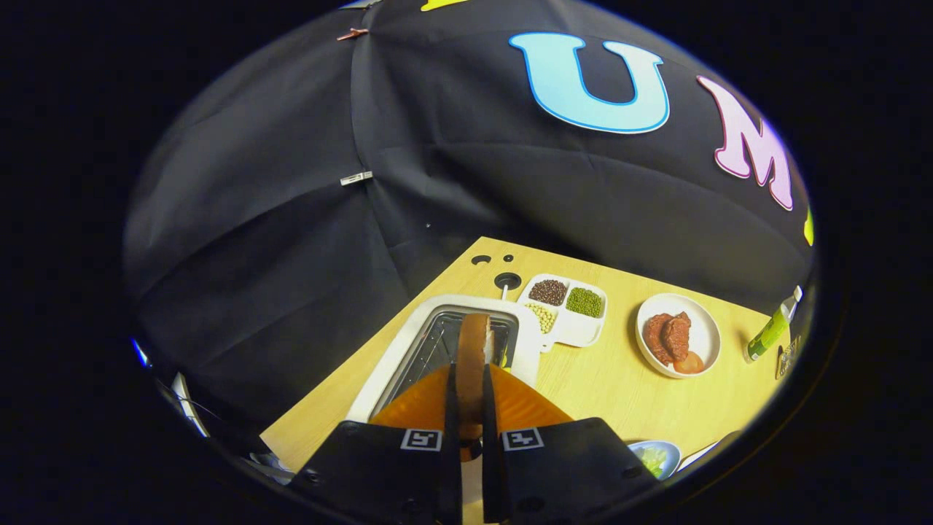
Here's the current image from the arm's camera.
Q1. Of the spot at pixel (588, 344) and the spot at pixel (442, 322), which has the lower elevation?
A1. the spot at pixel (588, 344)

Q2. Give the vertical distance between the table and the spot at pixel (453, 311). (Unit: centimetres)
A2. 16.9 centimeters

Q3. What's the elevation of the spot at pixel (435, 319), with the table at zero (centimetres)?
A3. 16.7 centimeters

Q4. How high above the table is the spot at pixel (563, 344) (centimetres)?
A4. 0.0 centimeters

